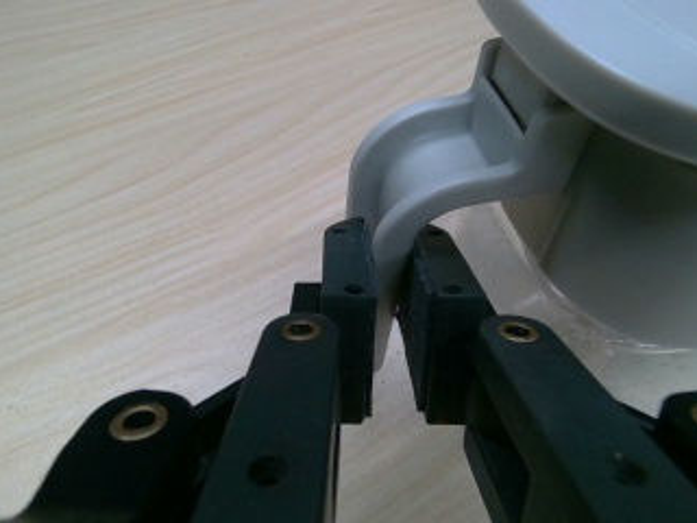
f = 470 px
[INFO] range to the surface at <72, 225>: 19 centimetres
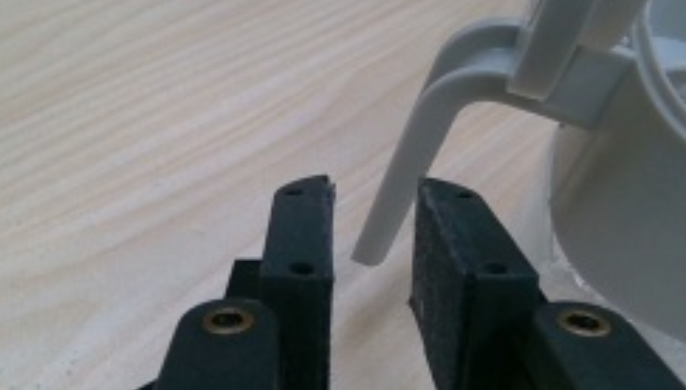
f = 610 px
[INFO] range to the surface at <105, 317>: 17 centimetres
